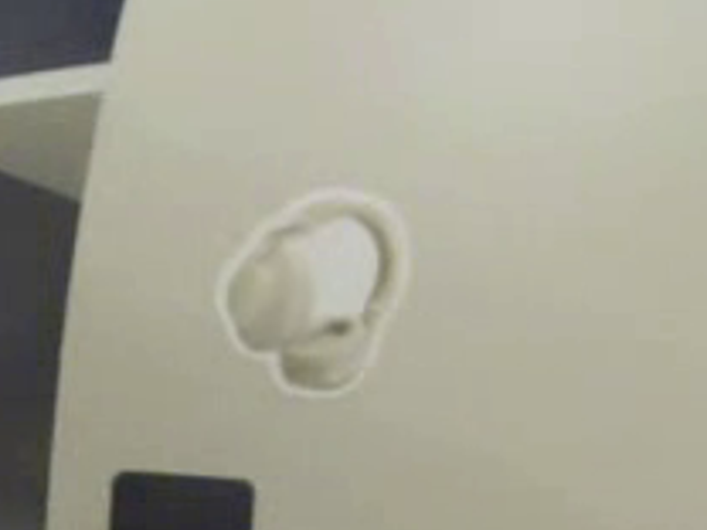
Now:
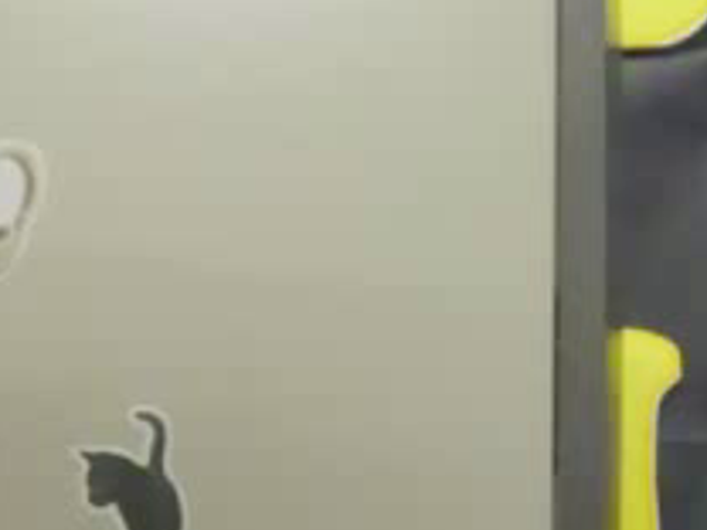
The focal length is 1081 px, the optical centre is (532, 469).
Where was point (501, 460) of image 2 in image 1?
out of view
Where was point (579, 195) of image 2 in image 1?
out of view
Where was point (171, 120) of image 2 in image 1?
[555, 227]
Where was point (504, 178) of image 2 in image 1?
out of view
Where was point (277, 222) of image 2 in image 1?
[683, 361]
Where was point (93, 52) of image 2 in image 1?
[453, 134]
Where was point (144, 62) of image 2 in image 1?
[519, 153]
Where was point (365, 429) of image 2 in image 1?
out of view
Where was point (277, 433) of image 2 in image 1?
out of view
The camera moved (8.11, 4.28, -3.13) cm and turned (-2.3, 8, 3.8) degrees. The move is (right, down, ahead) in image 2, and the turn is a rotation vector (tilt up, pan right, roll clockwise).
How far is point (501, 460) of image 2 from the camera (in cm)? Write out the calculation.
Match in image 1: out of view, so can't triangulate
Depth ≈ 34.0 cm
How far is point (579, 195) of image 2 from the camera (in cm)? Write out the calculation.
Match in image 1: out of view, so can't triangulate
Depth ≈ 34.0 cm
